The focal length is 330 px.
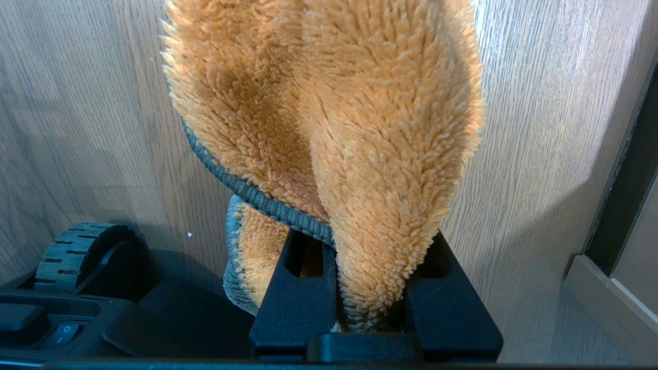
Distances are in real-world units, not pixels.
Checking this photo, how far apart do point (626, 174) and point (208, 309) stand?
59.0 cm

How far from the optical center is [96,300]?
0.340 m

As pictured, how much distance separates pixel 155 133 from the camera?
43.9 centimetres

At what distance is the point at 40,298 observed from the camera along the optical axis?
1.102 ft

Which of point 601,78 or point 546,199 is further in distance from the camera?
point 546,199

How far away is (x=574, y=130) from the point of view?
1.379ft

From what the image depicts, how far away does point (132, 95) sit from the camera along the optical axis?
16.49 inches

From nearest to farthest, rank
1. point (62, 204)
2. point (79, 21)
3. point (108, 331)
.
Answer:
point (108, 331) → point (79, 21) → point (62, 204)

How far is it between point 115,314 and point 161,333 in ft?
0.164

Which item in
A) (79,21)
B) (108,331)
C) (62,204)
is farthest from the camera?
(62,204)

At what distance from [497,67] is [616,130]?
18.3 centimetres

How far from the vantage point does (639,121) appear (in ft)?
1.334

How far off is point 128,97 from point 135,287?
0.270m

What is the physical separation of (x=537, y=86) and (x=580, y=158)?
121 mm

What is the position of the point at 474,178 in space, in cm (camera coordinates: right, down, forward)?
(19.9, -0.8, 45.1)

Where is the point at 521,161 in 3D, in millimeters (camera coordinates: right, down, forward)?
(258, -31, 440)

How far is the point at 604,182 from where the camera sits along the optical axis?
44.6cm

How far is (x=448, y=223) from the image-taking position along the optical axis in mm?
482

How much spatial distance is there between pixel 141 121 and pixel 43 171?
0.178 metres

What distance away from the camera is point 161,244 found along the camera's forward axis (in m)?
0.513

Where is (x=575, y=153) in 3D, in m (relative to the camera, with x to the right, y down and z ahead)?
(0.327, -0.041, 0.432)

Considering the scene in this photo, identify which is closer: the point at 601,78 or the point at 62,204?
the point at 601,78

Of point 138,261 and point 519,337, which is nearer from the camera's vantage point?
point 138,261
